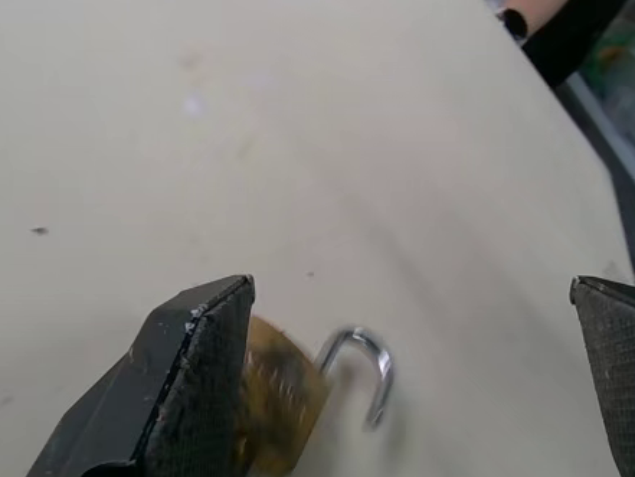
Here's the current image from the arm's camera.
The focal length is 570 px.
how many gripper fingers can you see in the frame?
Two
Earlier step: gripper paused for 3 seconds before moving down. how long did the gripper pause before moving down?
It paused for 3 seconds.
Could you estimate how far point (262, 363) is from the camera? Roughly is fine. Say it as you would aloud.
One hundred nine millimetres
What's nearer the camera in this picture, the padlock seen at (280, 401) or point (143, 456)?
Point (143, 456)
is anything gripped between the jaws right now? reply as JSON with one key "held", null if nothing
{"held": null}
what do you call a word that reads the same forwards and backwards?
It's called a palindrome.
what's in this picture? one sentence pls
A brass-coloured padlock with its silver shackle open lies on a pale surface, partly hidden behind a dark gripper finger.
